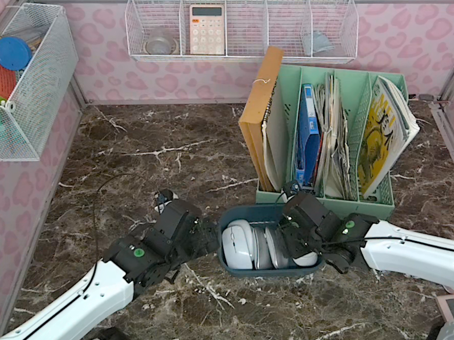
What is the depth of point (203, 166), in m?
1.075
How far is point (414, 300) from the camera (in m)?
0.842
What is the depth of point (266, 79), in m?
0.792
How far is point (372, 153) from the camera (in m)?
0.960
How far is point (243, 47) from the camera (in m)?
1.129
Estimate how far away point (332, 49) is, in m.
1.003
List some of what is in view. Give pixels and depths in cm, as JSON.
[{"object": "teal storage box", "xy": [253, 212], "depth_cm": 95.1}, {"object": "blue folder", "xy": [307, 168], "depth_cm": 97.4}, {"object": "pink calculator", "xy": [206, 28], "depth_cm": 95.9}, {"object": "clear tape roll", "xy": [153, 45], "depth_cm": 98.5}, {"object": "yellow comic book", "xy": [394, 122], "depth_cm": 84.4}, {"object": "grey small cup", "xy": [317, 41], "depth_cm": 102.8}]
